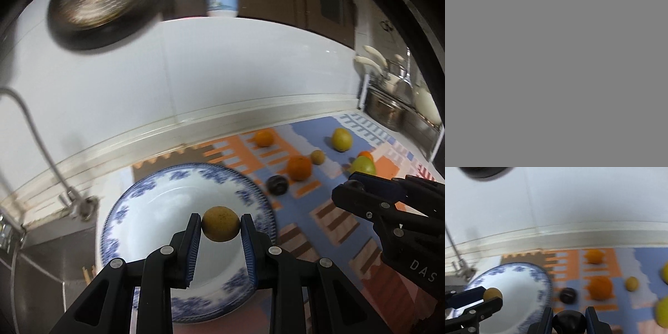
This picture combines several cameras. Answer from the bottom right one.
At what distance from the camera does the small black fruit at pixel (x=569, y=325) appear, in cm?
10.4 cm.
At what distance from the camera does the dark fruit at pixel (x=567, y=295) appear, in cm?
22.6 cm.
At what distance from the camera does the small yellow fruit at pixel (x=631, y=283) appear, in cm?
23.1 cm.
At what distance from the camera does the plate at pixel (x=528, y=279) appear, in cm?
28.6 cm.
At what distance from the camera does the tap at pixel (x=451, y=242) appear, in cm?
28.8 cm.
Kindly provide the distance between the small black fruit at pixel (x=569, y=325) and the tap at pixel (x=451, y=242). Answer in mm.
378 mm.
